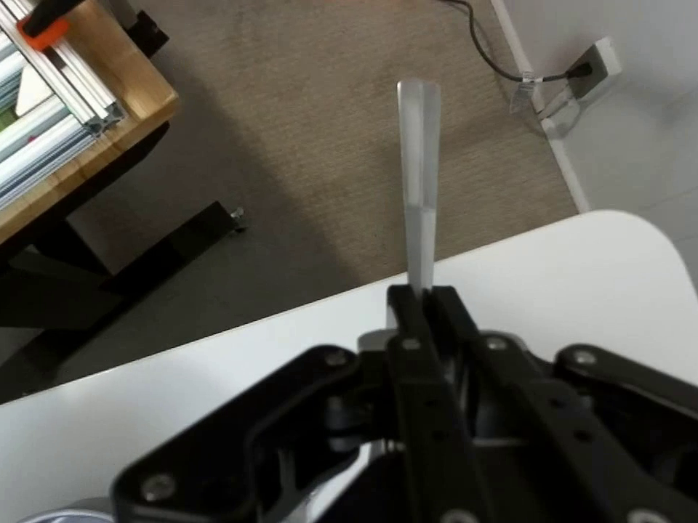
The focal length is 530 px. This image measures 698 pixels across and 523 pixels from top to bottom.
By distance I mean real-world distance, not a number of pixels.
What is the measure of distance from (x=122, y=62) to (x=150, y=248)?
26.30 inches

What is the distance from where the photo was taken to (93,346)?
1163 mm

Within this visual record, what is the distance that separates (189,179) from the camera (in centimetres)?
124.6

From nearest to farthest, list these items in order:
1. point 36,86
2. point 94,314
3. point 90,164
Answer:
1. point 36,86
2. point 90,164
3. point 94,314

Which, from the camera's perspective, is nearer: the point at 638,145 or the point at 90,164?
the point at 90,164

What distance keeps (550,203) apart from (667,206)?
0.279m

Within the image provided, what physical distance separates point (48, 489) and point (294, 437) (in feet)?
1.456

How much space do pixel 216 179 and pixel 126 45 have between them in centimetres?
76.6

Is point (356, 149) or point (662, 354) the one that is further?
point (356, 149)

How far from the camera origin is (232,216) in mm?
1148

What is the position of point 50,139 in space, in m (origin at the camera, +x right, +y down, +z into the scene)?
(-0.256, -0.105, 0.448)

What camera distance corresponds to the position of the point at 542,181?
135.8cm

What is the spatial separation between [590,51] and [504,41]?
0.307 m

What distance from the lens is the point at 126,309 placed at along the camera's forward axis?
3.645 ft

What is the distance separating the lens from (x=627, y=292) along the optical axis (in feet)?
1.727

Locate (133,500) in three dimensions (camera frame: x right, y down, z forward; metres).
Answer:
(-0.032, 0.036, 0.078)

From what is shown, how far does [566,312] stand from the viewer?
515mm

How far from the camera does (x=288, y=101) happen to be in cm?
130.0

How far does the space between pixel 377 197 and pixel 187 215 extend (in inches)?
17.85

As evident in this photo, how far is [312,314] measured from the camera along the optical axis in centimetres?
48.2

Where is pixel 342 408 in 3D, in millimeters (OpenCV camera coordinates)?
(-1, 33, 119)

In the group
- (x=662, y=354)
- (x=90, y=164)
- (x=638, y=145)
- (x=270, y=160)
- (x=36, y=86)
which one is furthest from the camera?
(x=270, y=160)

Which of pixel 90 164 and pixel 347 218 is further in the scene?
pixel 347 218
